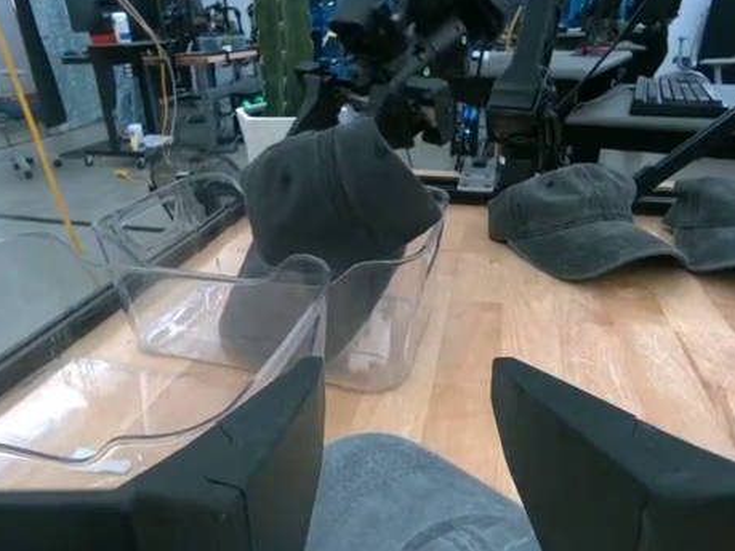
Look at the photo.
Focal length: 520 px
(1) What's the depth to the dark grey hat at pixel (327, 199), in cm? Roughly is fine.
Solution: 33 centimetres
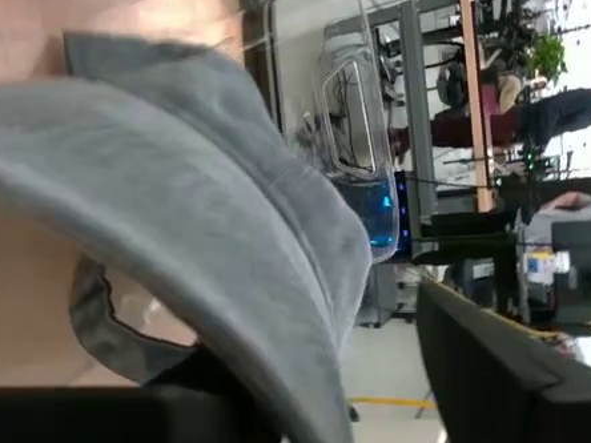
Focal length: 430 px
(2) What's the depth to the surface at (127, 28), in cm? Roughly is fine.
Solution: 23 centimetres
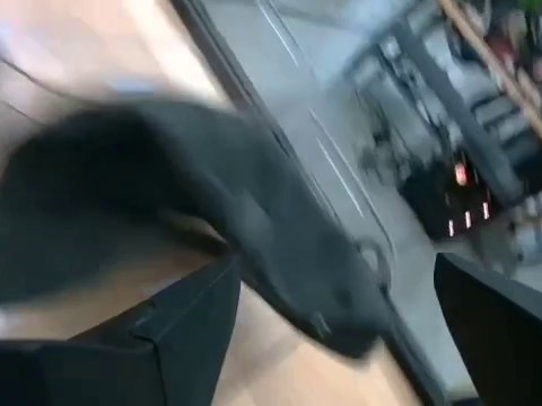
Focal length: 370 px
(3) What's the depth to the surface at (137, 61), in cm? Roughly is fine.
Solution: 37 centimetres
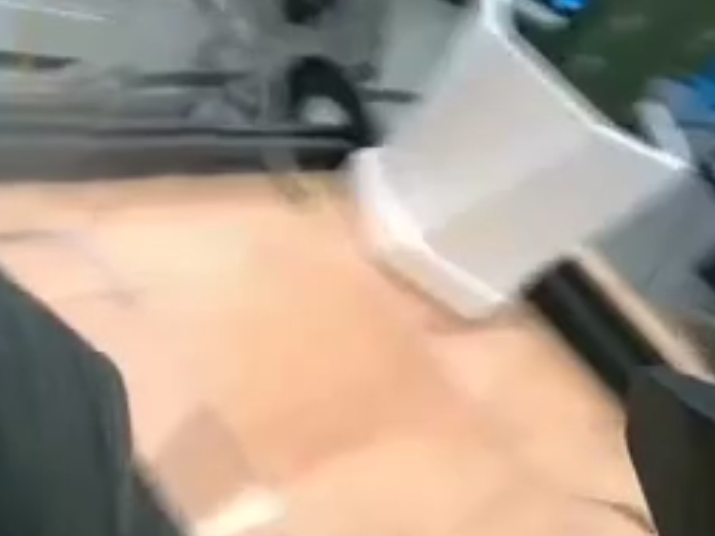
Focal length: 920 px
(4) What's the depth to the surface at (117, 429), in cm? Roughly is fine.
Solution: 11 centimetres
